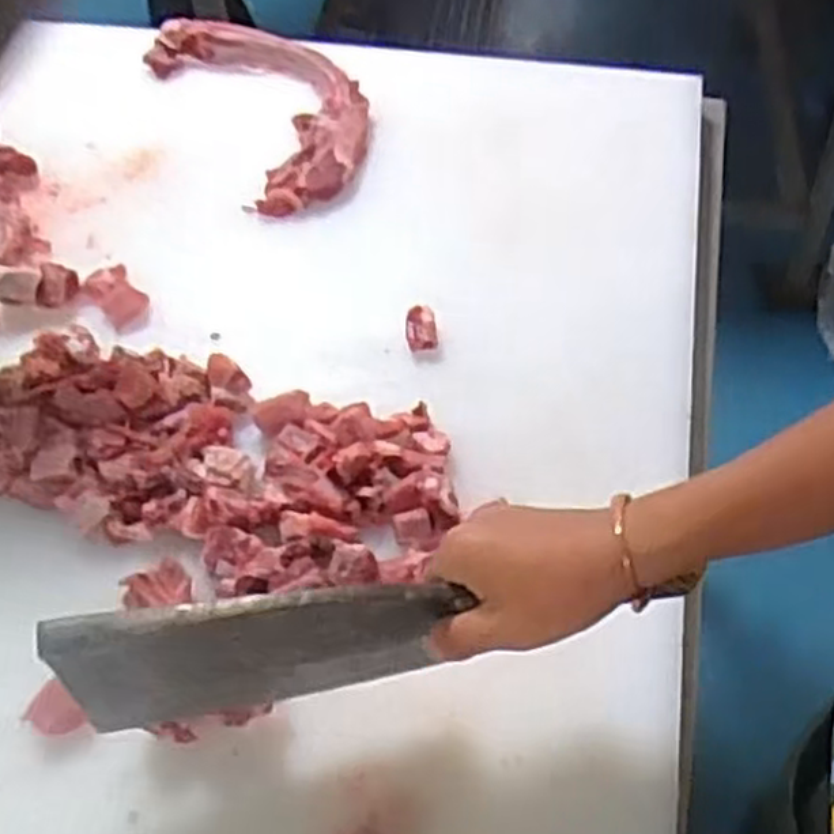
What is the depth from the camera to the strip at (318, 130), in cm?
94.5
